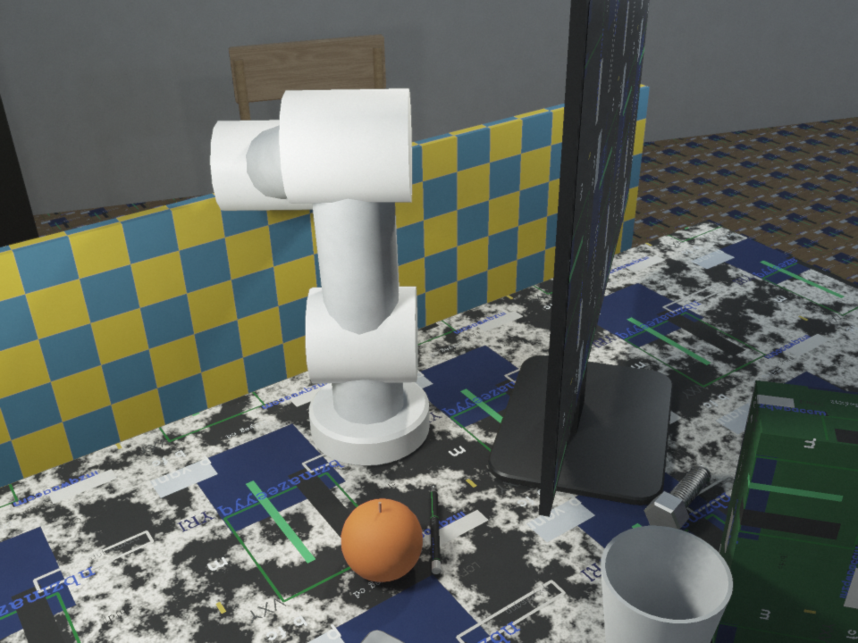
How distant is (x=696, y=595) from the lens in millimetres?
663

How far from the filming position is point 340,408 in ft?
2.935

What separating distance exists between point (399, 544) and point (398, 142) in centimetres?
32.5

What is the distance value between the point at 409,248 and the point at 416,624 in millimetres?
632

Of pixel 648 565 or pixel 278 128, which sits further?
pixel 278 128

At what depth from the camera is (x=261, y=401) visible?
98.5cm

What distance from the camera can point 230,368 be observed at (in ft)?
3.795

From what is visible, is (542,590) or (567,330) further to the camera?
(542,590)

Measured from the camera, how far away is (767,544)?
2.067 feet

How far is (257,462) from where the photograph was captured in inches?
35.31

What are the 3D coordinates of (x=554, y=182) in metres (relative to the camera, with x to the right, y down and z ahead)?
(0.192, -0.212, 1.360)

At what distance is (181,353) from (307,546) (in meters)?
0.400

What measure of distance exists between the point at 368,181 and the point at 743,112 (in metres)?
3.867

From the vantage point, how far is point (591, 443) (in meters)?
0.897

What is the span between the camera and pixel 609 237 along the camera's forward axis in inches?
33.64

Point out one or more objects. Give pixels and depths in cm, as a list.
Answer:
- monitor (586, 241): 61.9 cm
- pen (434, 532): 79.7 cm

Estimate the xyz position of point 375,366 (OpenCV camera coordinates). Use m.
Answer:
(-0.050, 0.043, 0.841)

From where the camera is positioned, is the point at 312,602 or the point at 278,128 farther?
the point at 278,128
